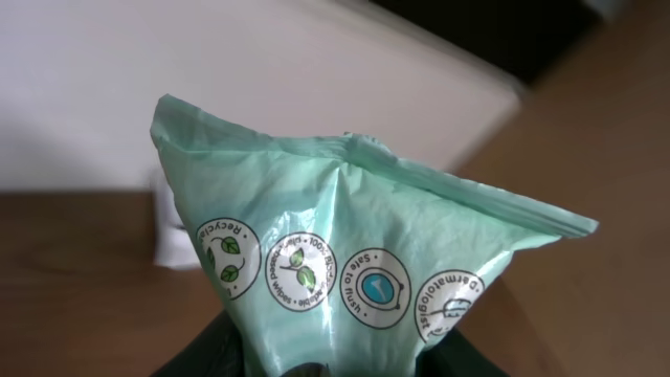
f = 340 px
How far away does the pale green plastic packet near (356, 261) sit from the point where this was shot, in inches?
Roughly 2.8 in.
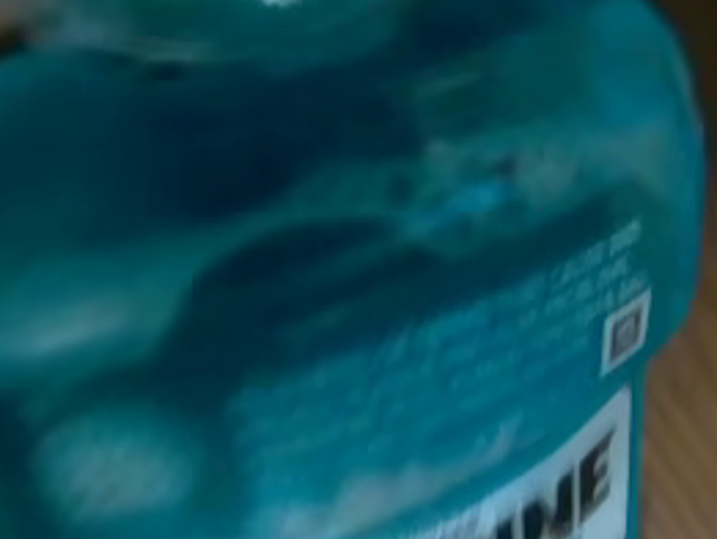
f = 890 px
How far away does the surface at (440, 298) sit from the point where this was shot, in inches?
Roughly 3.2 in.
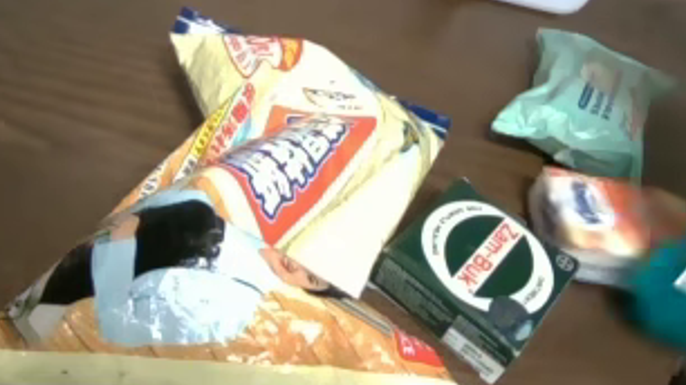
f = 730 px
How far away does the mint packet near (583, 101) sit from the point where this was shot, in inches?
Roughly 15.3 in.
